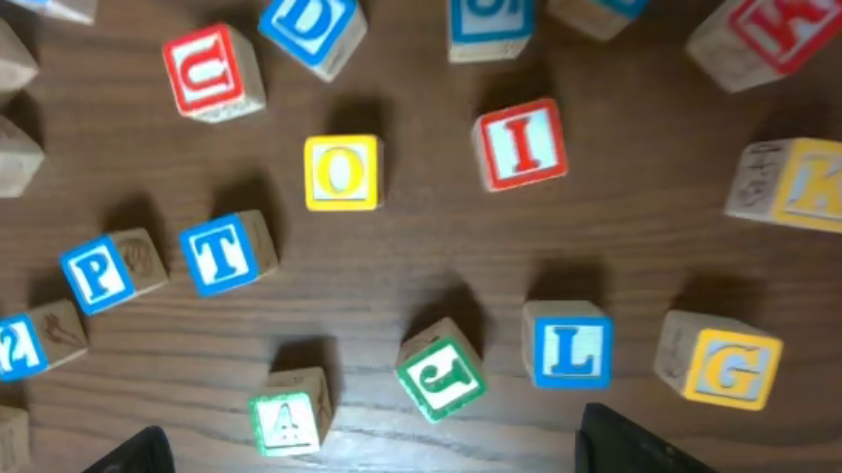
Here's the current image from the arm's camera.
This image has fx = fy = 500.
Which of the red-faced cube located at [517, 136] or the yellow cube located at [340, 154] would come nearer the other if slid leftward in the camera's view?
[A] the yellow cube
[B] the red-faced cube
B
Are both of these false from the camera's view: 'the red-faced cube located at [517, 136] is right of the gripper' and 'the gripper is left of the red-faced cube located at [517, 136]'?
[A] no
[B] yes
A
